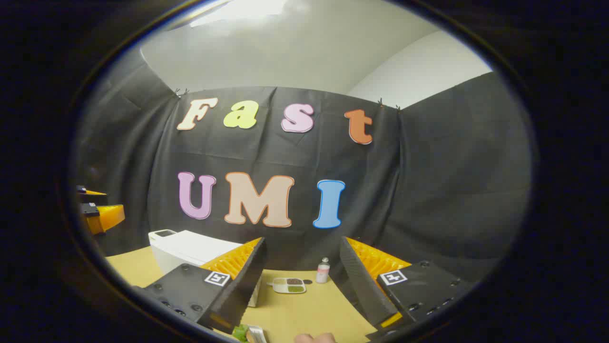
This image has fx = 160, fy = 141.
Q: How far is the small bottle at column 323, row 270 from me, looking through this camera?
[A] 0.601 m
[B] 0.300 m
A: A
Q: How far is point column 298, row 153 from me, looking through this camera?
[A] 0.842 m
[B] 1.215 m
A: A
Q: How far is the food tray at column 289, row 285 from me, looking through this camera?
[A] 1.046 m
[B] 1.938 m
[C] 0.564 m
[D] 3.592 m
A: C
